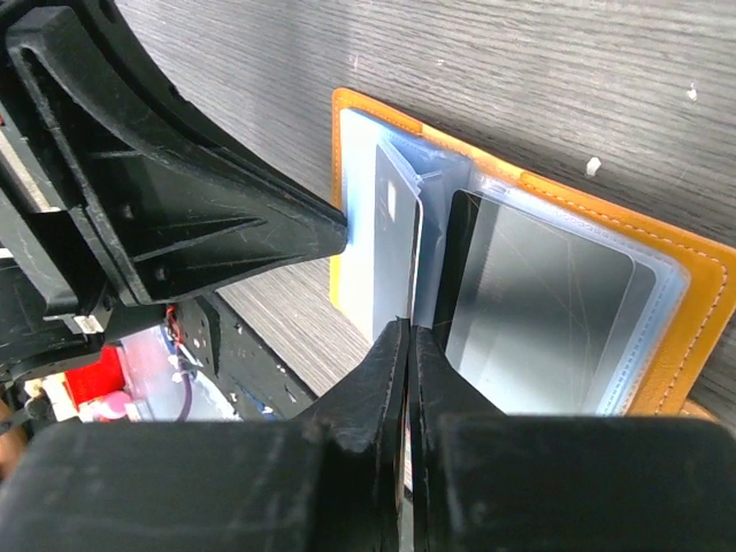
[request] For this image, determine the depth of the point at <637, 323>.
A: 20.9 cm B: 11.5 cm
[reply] B
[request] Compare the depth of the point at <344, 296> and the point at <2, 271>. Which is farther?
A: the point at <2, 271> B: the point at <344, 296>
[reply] A
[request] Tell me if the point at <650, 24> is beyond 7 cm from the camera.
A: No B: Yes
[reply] B
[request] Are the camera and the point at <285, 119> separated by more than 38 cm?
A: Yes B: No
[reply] B
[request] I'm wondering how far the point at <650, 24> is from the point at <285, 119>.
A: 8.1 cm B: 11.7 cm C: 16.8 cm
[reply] C
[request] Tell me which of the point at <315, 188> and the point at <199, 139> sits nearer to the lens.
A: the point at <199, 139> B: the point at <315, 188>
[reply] A
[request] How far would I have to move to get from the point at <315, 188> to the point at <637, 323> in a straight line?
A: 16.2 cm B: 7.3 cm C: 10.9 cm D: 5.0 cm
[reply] A
